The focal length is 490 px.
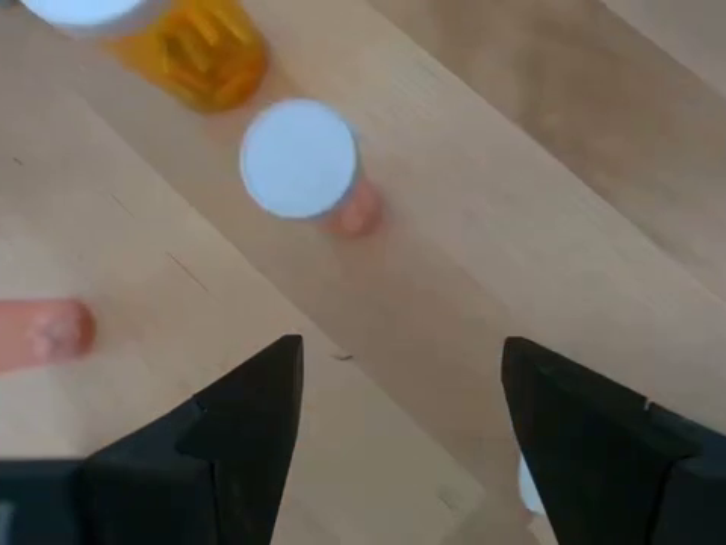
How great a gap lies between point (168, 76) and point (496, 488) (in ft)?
0.552

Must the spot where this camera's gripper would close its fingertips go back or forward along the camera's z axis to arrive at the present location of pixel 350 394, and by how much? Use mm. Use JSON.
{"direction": "forward", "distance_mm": 54}

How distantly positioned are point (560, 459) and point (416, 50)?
13.5 centimetres

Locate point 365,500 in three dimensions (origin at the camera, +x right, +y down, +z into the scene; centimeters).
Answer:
(0.1, 7.4, 16.0)

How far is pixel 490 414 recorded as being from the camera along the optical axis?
0.511ft

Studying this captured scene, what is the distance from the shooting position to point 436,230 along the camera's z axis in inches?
6.34

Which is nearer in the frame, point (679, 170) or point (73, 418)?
point (679, 170)

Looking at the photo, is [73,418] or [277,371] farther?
[73,418]

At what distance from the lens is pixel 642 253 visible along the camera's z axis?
15.2cm

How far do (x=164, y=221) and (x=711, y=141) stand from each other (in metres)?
0.181

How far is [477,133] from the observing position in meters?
0.160

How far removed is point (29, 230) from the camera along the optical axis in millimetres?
182

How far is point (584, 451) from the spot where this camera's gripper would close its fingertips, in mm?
43

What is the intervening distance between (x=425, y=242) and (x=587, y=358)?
6.2cm

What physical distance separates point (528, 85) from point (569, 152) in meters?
0.025

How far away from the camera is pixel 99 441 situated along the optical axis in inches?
6.87

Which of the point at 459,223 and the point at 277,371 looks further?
the point at 459,223

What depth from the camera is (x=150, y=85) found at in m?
0.178

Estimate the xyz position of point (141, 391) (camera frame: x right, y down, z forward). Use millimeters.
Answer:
(-78, 42, 173)

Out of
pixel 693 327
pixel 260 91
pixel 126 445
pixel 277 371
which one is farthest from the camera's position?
pixel 260 91

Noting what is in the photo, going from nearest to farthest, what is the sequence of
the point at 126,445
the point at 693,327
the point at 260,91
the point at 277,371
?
the point at 126,445 < the point at 277,371 < the point at 693,327 < the point at 260,91

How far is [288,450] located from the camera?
9.1cm

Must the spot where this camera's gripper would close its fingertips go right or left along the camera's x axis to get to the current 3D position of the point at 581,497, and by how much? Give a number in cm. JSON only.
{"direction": "right", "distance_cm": 2.4}

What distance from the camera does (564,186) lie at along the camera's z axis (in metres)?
0.156

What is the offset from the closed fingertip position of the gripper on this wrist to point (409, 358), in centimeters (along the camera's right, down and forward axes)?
(0.5, 0.9, 5.1)

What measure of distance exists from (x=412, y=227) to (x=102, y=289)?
114mm

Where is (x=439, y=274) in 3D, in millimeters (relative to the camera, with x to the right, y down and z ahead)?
(25, 1, 160)
